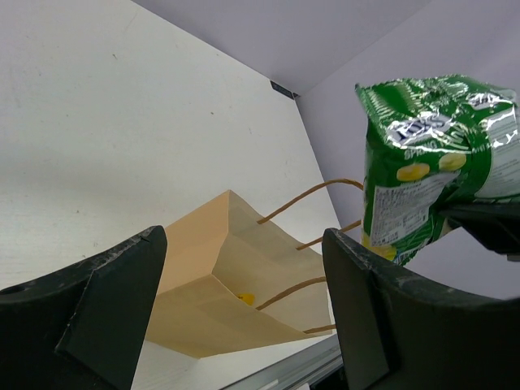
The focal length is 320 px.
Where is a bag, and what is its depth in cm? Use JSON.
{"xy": [253, 259], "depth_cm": 33.7}
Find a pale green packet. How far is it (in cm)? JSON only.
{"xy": [443, 141], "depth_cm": 17.4}
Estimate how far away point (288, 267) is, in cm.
33.8
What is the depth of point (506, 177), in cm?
20.1
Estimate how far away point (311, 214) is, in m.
0.783
